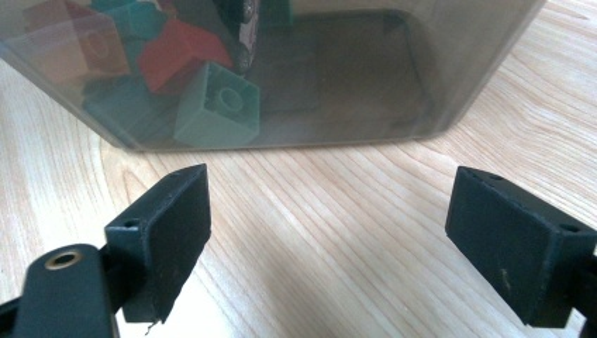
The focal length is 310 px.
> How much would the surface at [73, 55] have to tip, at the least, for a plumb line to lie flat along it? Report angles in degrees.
5 deg
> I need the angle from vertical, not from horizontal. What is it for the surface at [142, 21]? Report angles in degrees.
7 deg
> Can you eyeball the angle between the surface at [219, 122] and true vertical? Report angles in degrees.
4 deg
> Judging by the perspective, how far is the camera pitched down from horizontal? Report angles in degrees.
55 deg
